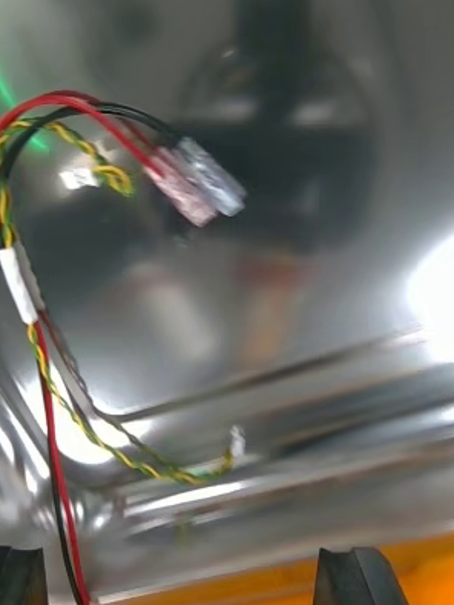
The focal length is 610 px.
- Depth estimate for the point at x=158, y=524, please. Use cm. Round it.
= 20
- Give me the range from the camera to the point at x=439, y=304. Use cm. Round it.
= 17
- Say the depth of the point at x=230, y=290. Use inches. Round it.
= 7
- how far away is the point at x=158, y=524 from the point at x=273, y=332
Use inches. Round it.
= 3
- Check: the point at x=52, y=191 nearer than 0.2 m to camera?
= yep
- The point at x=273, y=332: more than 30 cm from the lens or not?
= nope
